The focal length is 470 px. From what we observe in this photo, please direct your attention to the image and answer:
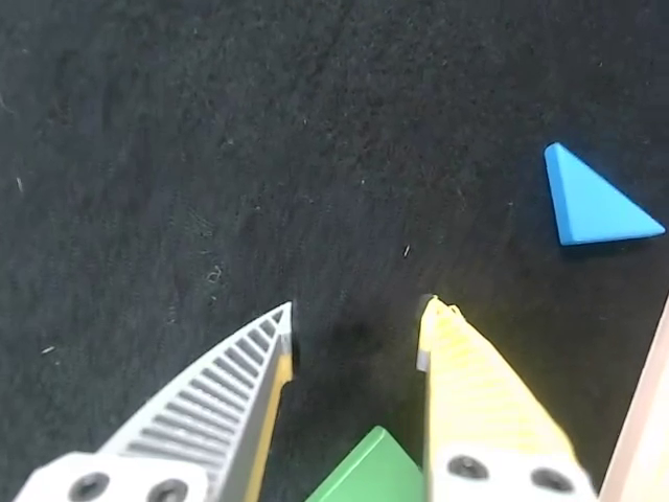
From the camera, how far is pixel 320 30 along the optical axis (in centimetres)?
16.7

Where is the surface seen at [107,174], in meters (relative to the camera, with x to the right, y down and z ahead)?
(-0.070, -0.023, 0.155)

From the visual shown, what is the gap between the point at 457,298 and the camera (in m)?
0.159

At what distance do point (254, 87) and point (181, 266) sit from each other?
6.5cm

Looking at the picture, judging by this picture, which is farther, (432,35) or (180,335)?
(432,35)

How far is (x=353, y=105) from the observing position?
0.165m

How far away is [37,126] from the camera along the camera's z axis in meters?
0.156

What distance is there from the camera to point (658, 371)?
15.6 centimetres

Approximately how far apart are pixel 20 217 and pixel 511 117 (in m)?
0.168

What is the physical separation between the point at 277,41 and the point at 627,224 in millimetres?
134

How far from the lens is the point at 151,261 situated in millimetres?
152

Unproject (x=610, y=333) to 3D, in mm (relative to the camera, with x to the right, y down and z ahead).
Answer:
(97, 30, 161)

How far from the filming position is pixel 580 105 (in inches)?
6.77

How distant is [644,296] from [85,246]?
187 mm

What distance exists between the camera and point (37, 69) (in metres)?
0.158

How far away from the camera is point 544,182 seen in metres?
0.167

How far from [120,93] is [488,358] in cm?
13.9

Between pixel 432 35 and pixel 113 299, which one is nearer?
pixel 113 299

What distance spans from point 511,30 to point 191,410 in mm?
166

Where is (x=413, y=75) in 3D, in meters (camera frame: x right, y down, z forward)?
(0.032, -0.060, 0.168)
